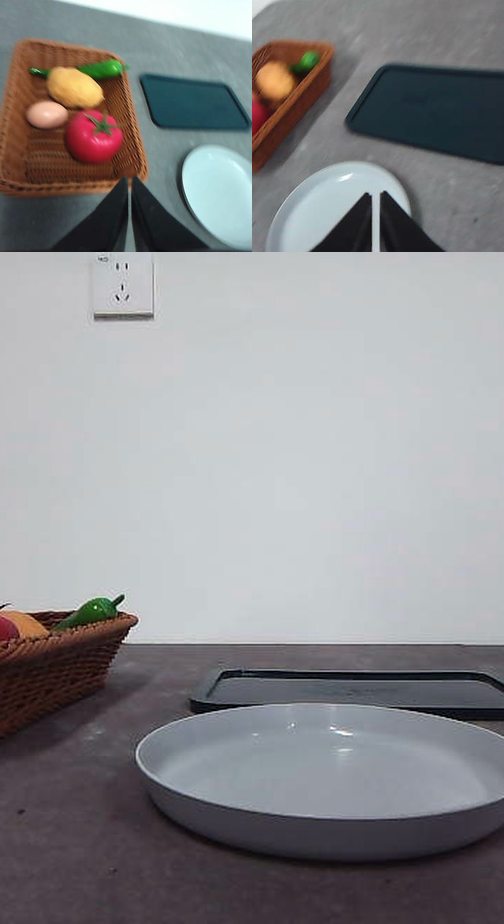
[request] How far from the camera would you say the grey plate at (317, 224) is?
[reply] Approx. 42.2 cm
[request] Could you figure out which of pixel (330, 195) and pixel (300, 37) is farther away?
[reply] Pixel (300, 37)
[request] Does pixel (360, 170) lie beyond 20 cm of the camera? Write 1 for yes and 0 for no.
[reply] 1
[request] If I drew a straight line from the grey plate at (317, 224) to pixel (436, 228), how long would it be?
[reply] Approx. 15.3 cm
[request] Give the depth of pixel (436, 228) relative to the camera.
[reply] Approx. 37.3 cm
